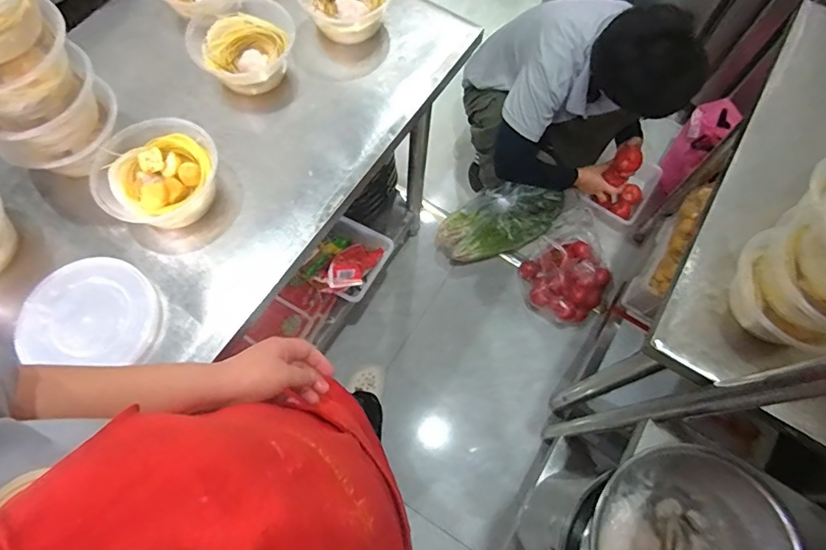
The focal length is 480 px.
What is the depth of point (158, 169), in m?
0.67
